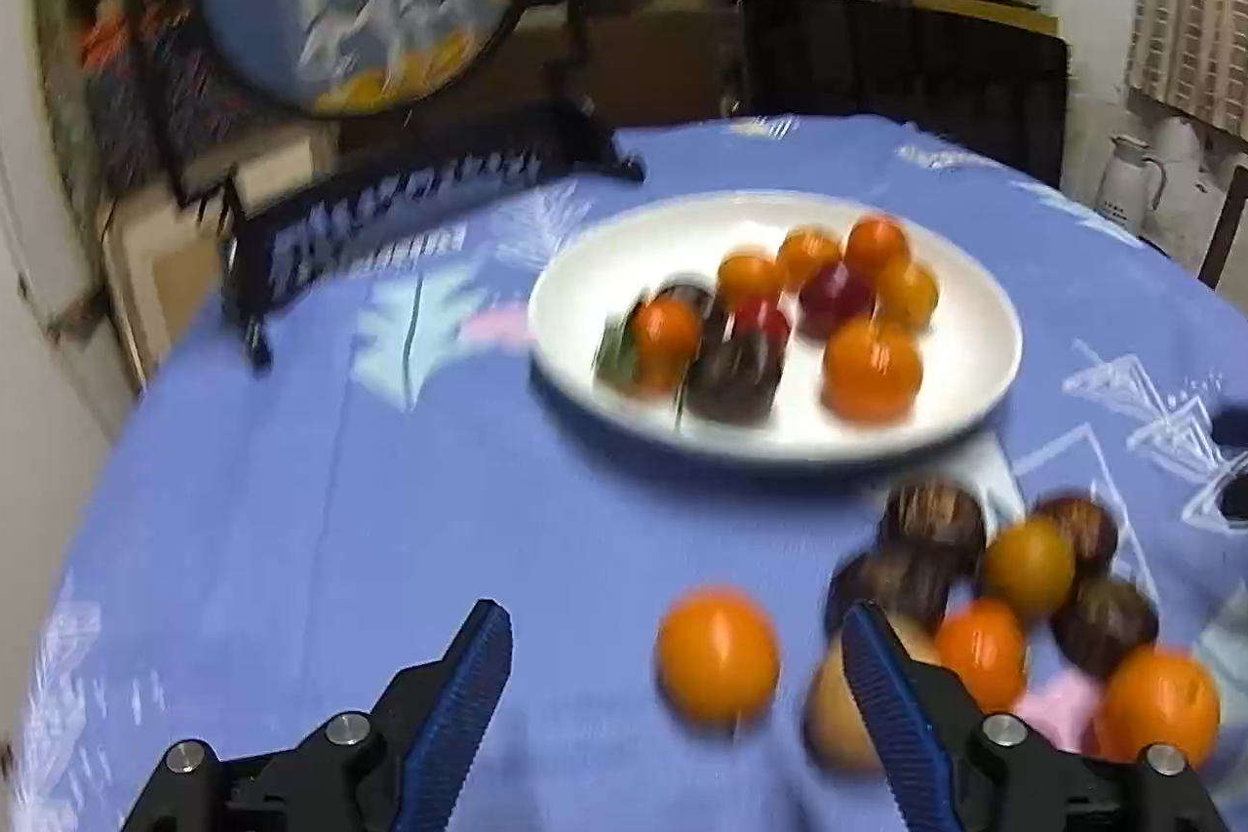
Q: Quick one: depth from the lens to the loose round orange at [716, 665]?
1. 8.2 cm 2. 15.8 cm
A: 2.
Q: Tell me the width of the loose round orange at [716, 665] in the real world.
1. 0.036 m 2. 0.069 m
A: 1.
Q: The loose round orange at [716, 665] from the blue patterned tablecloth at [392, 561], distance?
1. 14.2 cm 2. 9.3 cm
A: 1.
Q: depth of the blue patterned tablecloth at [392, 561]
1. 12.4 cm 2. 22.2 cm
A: 2.
